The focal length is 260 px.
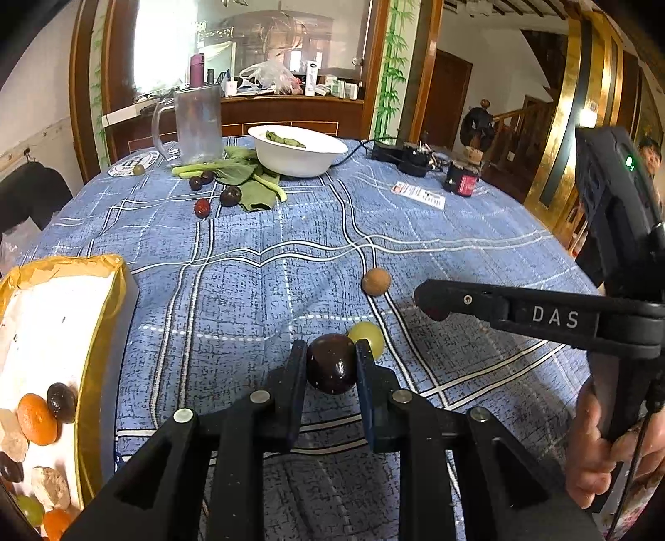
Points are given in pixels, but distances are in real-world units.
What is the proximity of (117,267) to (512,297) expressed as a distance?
0.234 meters

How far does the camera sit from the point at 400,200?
0.340 m

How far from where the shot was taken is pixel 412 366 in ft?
0.513

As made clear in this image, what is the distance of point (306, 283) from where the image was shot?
19.8 centimetres

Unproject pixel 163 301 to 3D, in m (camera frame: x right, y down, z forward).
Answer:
(-0.120, 0.015, 0.155)

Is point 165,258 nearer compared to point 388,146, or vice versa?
point 165,258

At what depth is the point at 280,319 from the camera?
17.1 centimetres

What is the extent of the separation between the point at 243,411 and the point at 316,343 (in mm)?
54

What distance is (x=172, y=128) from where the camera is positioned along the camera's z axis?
77.8 cm

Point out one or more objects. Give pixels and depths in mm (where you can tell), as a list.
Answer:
- glossy round plum (331, 363): 109 mm
- smooth round grape (369, 336)
- shallow rectangular box (104, 300)
- round table (457, 232): 296 mm
- leafy vegetables (249, 183): 323 mm

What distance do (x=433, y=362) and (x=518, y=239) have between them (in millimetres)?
287

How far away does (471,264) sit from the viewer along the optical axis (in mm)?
249

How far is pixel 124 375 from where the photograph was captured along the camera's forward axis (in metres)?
0.107

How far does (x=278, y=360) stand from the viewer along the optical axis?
0.487 ft

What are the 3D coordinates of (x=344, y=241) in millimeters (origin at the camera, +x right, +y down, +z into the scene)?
(13, -37, 243)

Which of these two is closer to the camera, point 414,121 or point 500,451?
point 500,451

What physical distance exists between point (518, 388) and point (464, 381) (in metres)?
0.053

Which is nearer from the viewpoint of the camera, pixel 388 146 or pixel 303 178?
pixel 303 178
